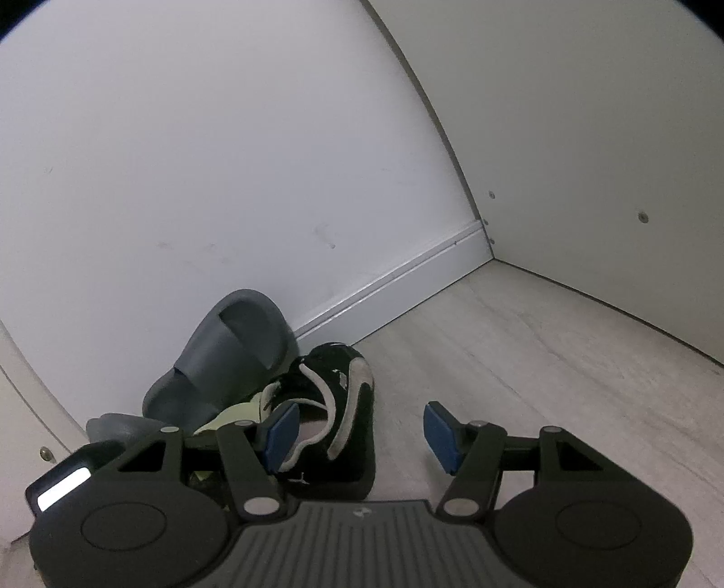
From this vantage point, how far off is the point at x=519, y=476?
7.5 in.
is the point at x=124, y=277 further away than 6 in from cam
Yes.
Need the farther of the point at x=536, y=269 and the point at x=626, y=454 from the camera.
The point at x=536, y=269.
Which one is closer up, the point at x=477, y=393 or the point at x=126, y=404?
The point at x=477, y=393.
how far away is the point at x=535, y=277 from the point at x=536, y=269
0.5 in.
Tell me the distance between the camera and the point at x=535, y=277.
15.6 in.
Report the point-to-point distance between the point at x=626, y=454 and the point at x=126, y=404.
23.8 in.
